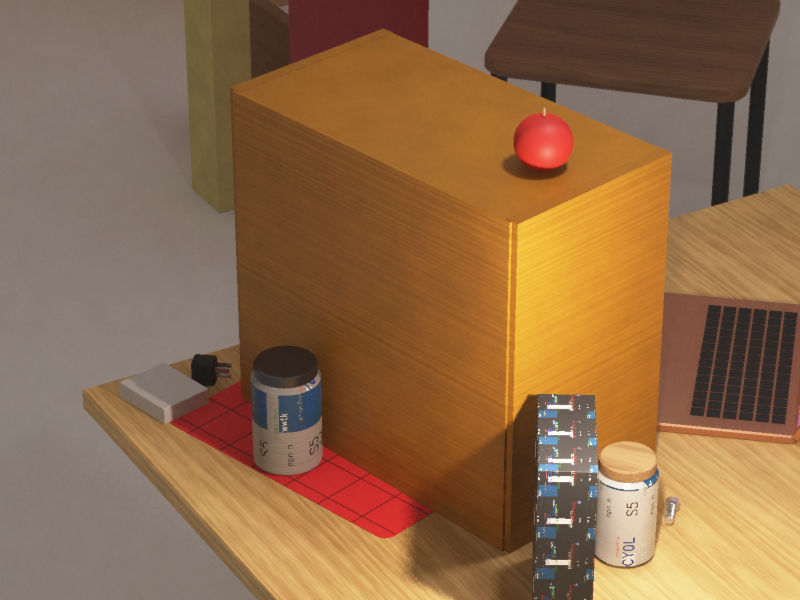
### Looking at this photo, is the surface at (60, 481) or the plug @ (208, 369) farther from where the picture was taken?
The surface at (60, 481)

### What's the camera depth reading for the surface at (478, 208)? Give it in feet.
9 feet

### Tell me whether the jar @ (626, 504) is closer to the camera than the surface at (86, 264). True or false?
True

